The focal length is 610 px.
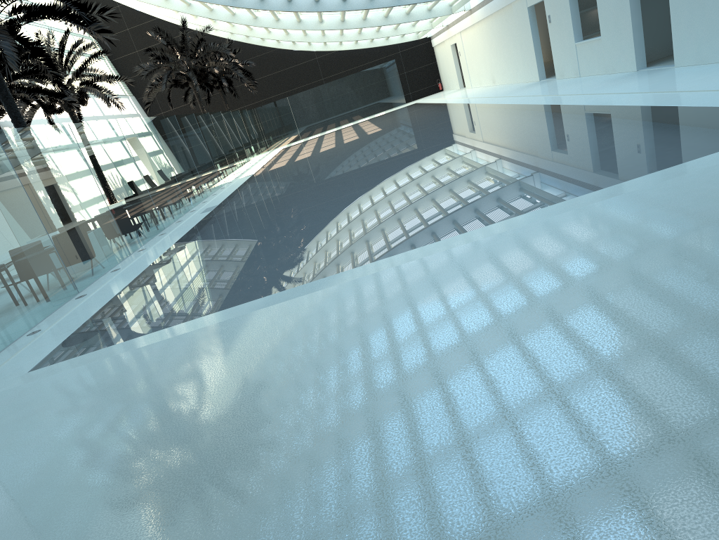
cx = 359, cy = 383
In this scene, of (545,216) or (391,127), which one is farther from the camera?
(391,127)

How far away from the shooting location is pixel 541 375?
3.04 meters

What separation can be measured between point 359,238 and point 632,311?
4606 mm

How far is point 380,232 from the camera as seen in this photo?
7.40 meters

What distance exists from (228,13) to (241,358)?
2757cm

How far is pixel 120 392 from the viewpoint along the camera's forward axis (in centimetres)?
486

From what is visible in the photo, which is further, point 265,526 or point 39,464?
point 39,464

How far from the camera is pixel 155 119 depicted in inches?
681

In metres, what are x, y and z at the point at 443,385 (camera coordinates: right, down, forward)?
(0.45, 0.01, 3.27)

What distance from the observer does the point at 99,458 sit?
3.83 metres

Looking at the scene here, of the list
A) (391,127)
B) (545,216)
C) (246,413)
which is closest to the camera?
(246,413)

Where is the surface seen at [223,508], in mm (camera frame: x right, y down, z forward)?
(-633, 580, 2853)

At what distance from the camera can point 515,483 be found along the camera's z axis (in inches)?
93.0

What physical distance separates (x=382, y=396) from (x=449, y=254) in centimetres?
250

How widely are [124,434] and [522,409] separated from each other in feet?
8.61

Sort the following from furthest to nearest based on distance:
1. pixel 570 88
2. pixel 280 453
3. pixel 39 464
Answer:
pixel 570 88 → pixel 39 464 → pixel 280 453

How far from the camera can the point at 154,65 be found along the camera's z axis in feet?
90.4

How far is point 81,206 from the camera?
1123cm

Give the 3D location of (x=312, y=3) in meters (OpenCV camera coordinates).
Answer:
(-1.64, -13.30, 21.44)

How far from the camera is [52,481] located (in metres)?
3.74

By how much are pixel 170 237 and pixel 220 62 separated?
62.6 feet

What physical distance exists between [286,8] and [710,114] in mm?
18345

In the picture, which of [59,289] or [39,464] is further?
[59,289]
